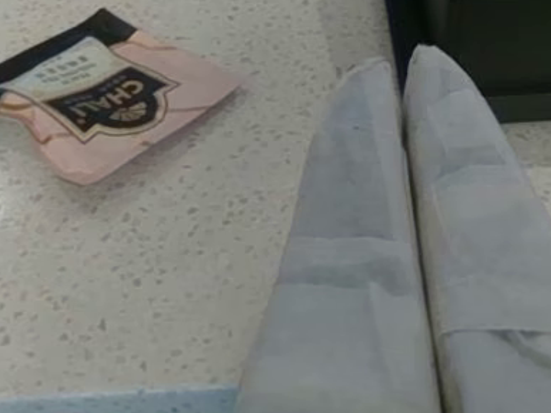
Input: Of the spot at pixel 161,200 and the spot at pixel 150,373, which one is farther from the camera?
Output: That's the spot at pixel 161,200.
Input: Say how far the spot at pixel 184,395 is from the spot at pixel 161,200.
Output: They're about 8.1 centimeters apart.
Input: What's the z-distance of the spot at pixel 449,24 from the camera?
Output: About 32.3 centimeters.
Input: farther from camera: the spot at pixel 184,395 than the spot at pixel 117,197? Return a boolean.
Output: False
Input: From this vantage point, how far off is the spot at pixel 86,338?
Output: The depth is 31.5 centimeters.
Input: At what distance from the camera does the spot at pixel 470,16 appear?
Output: I'd say 31.9 centimeters.
